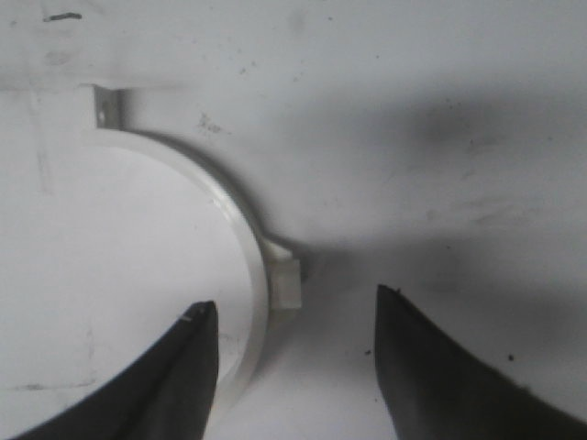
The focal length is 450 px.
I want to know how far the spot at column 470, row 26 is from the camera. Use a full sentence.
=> Measured from the camera, the spot at column 470, row 26 is 17.3 cm away.
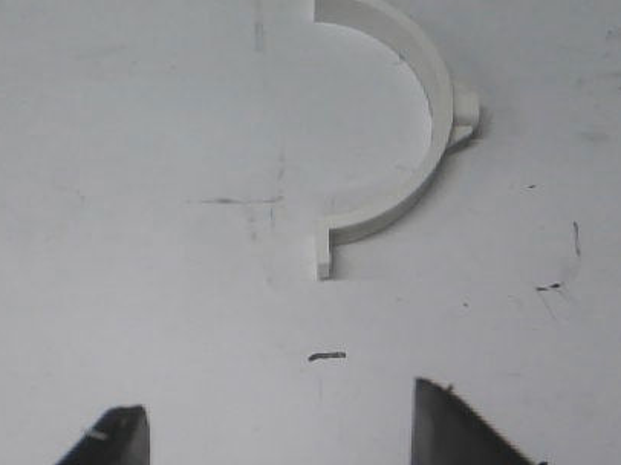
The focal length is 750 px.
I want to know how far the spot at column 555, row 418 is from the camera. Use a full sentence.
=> Measured from the camera, the spot at column 555, row 418 is 30.3 cm away.
